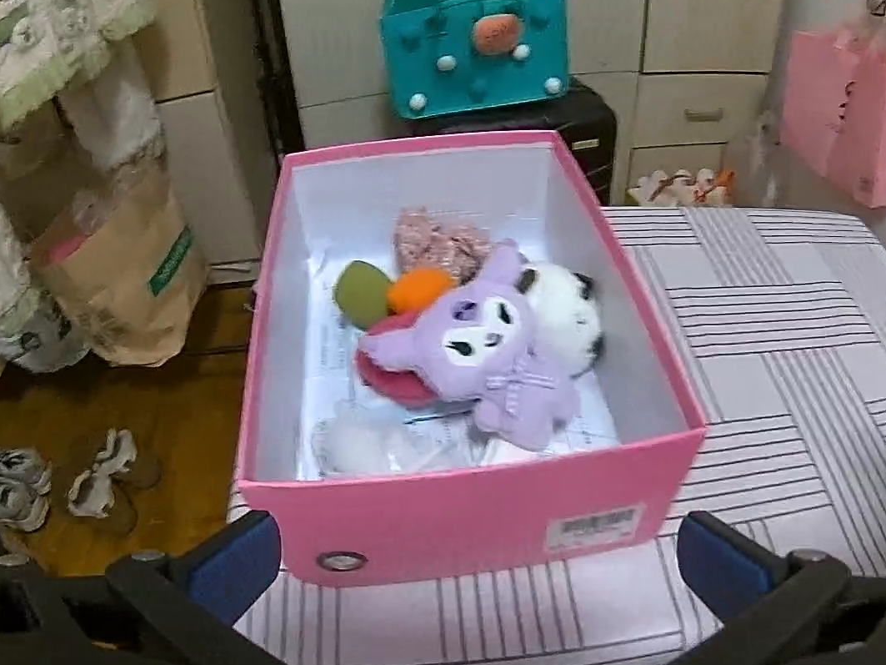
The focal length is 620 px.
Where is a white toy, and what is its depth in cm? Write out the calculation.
Position in the image: (570, 312)
Edges: (544, 262), (596, 359)
Apparent span = √((596 − 544)² + (359 − 262)²) = 110 px
True span ≈ 6.8 cm
Distance = focal length × true span / apparent span = 620 × 6.8 / 110 = 38.3 cm
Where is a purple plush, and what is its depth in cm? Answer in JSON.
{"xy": [491, 358], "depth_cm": 33.1}
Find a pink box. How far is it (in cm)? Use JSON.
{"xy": [466, 516], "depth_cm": 26.5}
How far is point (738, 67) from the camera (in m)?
1.145
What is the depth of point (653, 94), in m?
1.171
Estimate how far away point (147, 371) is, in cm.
129.2
